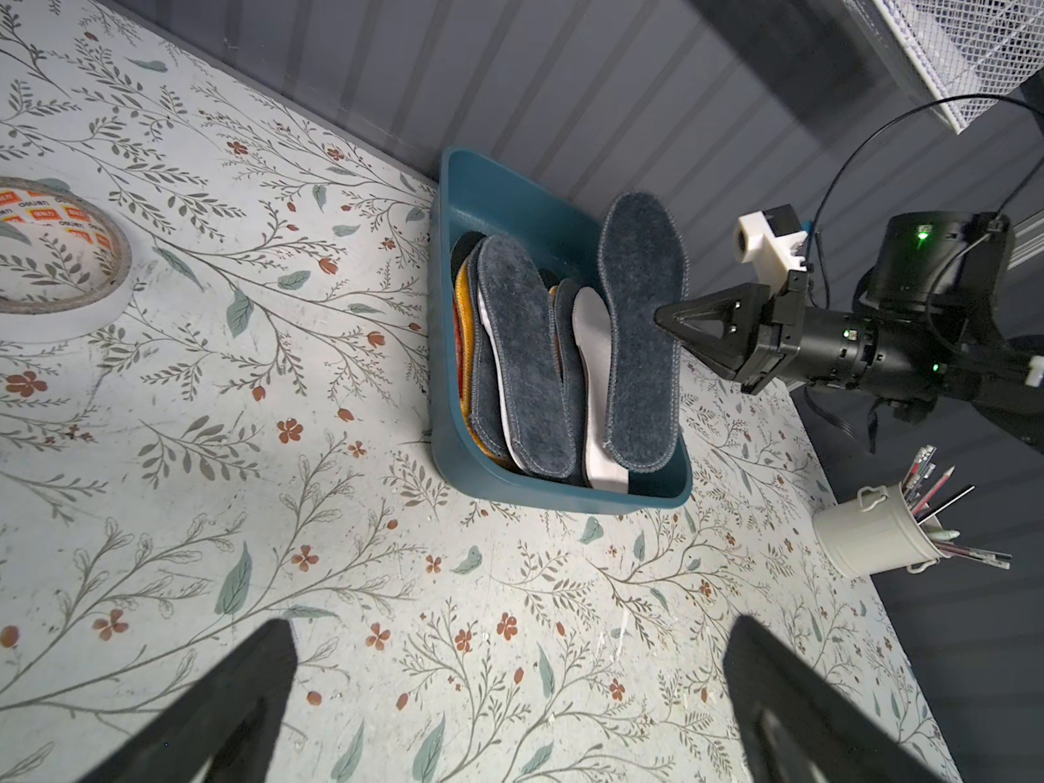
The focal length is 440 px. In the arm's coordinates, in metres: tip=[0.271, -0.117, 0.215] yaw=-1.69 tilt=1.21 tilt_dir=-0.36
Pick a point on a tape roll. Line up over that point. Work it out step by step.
Tape roll: pixel (10, 256)
Where the gripper would land: (306, 710)
Gap right in the picture ~ -0.218 m
Gap up in the picture ~ 0.191 m
Picture right, in the arm's axes = (cos(yaw), sin(yaw)) = (cos(-1.69), sin(-1.69)) = (-0.119, -0.993)
Picture up, in the arm's axes = (-sin(yaw), cos(yaw)) = (0.993, -0.119)
Move = gap right * picture right + gap up * picture up = -0.218 * (-0.119, -0.993) + 0.191 * (0.993, -0.119) = (0.216, 0.194) m
New position = tip + move = (0.271, -0.117) + (0.216, 0.194) = (0.487, 0.077) m
Length of the move = sqrt(0.216**2 + 0.194**2) = 0.290 m
Lined up already (within 0.02 m)? 0.290 >= 0.02, so no
